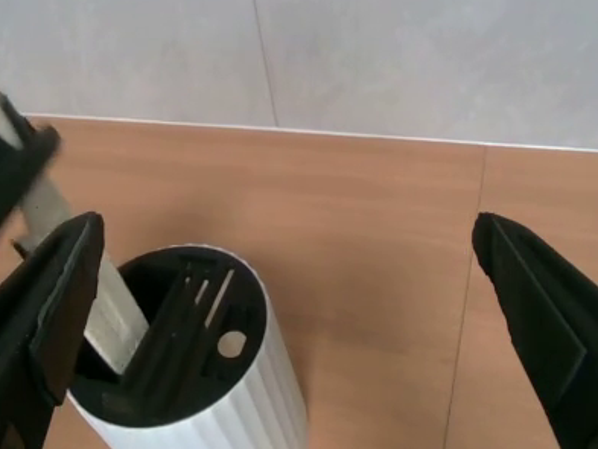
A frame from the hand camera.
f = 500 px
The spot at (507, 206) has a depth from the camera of 669 mm.
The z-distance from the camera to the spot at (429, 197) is 699 mm.
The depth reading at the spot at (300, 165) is 780 mm.
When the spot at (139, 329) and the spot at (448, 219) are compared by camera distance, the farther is the spot at (448, 219).
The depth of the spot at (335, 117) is 765 mm.
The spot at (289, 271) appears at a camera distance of 628 mm.
